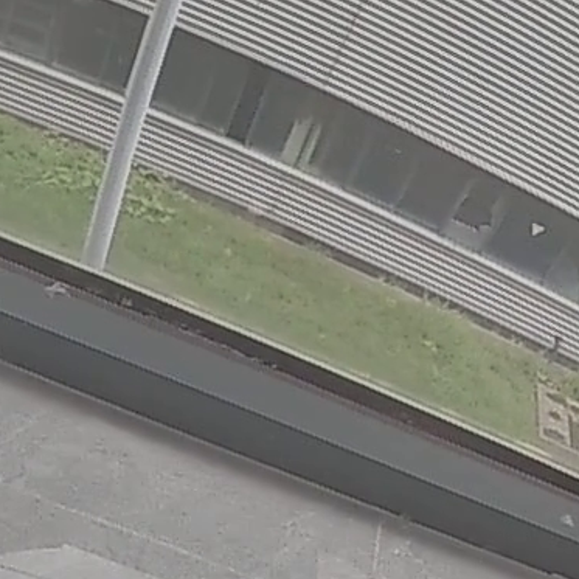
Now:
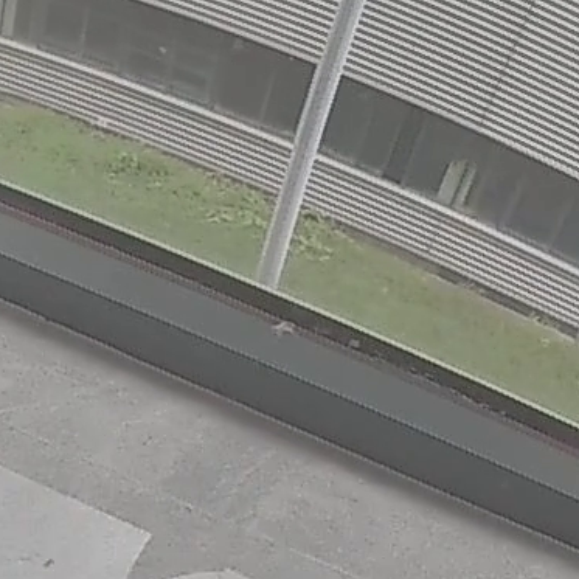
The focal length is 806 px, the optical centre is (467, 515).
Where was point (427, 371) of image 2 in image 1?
[200, 328]
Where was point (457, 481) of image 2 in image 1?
[228, 434]
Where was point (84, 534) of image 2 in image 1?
out of view
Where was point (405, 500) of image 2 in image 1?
[176, 454]
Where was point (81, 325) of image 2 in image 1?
out of view
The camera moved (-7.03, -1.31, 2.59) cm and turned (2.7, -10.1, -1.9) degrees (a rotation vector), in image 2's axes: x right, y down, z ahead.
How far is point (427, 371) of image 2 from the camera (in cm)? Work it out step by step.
Match in image 1: (200, 328)
Lens distortion: too large to triangulate
Depth by eye ≈ 68.1 cm
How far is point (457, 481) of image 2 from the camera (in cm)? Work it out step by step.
Match in image 1: (228, 434)
Lens distortion: too large to triangulate
Depth by eye ≈ 65.3 cm
